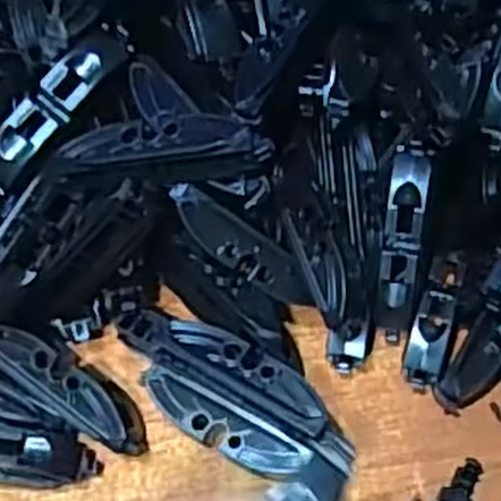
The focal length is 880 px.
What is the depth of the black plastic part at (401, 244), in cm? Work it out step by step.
Edge pixels: (414, 146), (392, 343)
Actual size ≈ 8.1 cm
Size in the image = √((414 - 392)² + (343 - 146)²) = 198 px
Distance = focal length · actual size / size in the image = 880 · 8.1 / 198 = 36.0 cm
